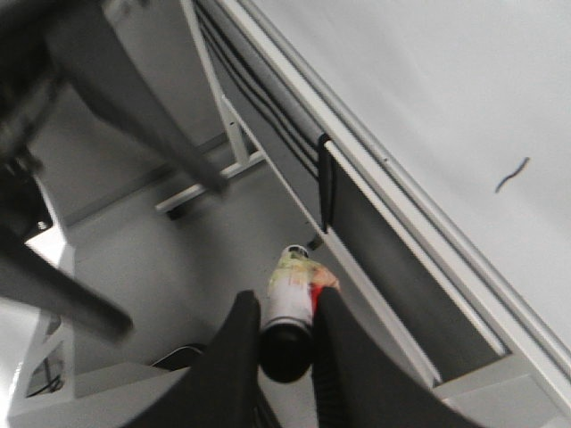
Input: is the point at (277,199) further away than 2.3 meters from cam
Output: no
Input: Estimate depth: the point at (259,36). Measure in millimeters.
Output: around 561 millimeters
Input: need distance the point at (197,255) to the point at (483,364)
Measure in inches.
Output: around 38.7 inches
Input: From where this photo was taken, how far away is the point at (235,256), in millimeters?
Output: around 1323 millimeters
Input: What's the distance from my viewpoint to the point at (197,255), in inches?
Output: around 52.5 inches
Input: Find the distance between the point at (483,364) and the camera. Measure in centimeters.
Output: around 48.4 centimeters
